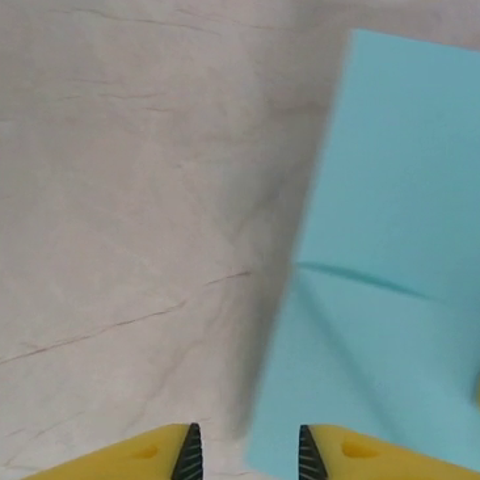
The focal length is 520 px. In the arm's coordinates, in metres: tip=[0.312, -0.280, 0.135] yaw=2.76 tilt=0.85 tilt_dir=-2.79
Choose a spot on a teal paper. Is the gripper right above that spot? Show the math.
Teal paper: pixel (426, 241)
Going straight down, the gripper lands at: (37, 375)
Offset right in the picture ≈ 0.120 m
Offset up in the picture ≈ 0.048 m
Picture right, in the arm's axes = (cos(yaw), sin(yaw)) = (cos(2.76), sin(2.76)) = (-0.928, 0.372)
Picture up, in the arm's axes = (-sin(yaw), cos(yaw)) = (-0.372, -0.928)
Move = offset right × picture right + offset up × picture up = 0.120 × (-0.928, 0.372) + 0.048 × (-0.372, -0.928) = (-0.129, 0.000) m
Target = tip + move = (0.312, -0.280) + (-0.129, 0.000) = (0.183, -0.280) m
Distance to move = √((-0.129)² + 0.000²) = 0.129 m
Lined up (within 0.02 m)? 0.129 ≥ 0.02, so no
